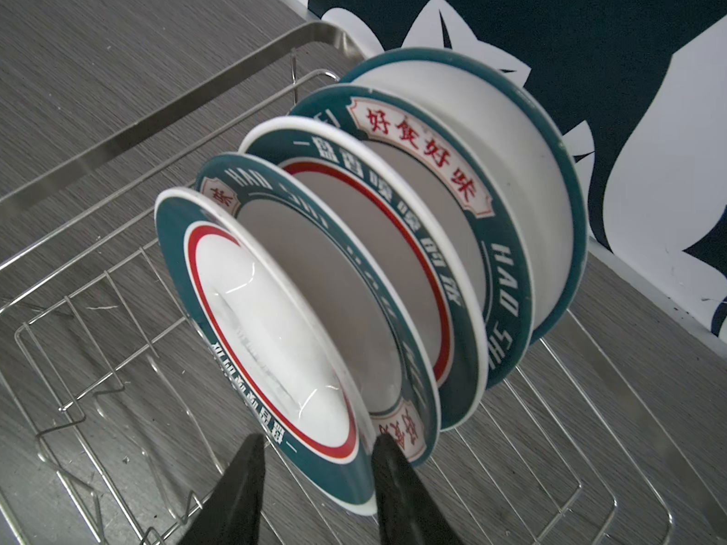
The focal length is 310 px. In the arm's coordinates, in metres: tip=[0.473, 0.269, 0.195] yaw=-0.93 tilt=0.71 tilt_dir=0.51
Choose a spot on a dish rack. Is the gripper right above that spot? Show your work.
Dish rack: pixel (90, 155)
Where the gripper would land: (303, 403)
Offset right in the picture ~ -0.187 m
Offset up in the picture ~ 0.188 m
Picture right, in the arm's axes = (cos(yaw), sin(yaw)) = (cos(-0.93), sin(-0.93)) = (0.598, -0.802)
Picture up, in the arm's axes = (-sin(yaw), cos(yaw)) = (0.802, 0.598)
Move = offset right * picture right + offset up * picture up = -0.187 * (0.598, -0.802) + 0.188 * (0.802, 0.598) = (0.039, 0.262) m
Goal = tip + move = (0.473, 0.269) + (0.039, 0.262) = (0.512, 0.531) m
Length of the move = sqrt(0.039**2 + 0.262**2) = 0.265 m
Lined up (within 0.02 m)? 0.265 >= 0.02, so no
